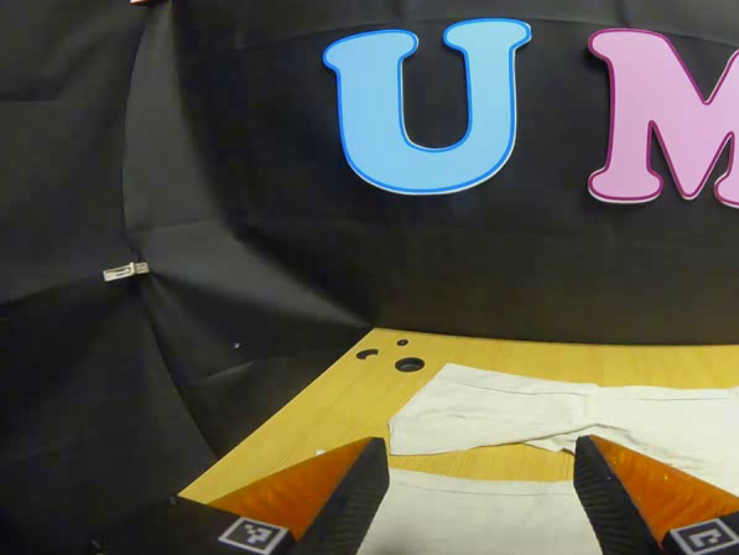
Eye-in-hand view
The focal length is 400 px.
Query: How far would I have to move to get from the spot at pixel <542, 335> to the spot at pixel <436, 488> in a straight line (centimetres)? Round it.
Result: roughly 40 centimetres
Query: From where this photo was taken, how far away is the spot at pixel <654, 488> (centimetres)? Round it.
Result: roughly 8 centimetres
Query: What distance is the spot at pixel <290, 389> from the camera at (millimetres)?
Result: roughly 910 millimetres
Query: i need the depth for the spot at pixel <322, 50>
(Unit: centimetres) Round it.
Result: roughly 59 centimetres
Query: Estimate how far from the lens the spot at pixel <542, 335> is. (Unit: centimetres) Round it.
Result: roughly 67 centimetres
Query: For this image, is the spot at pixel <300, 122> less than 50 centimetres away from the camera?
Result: no
